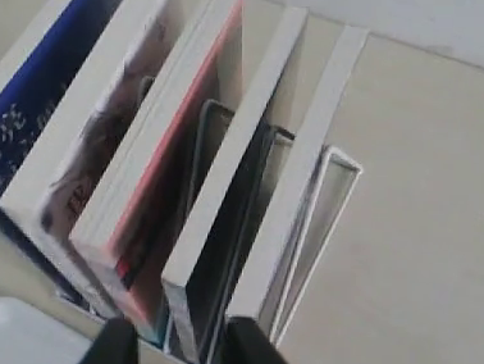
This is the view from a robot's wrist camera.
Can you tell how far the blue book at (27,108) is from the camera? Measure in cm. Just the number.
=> 28.1
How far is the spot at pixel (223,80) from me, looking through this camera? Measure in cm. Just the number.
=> 33.3
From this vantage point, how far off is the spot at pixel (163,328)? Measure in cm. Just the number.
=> 37.9
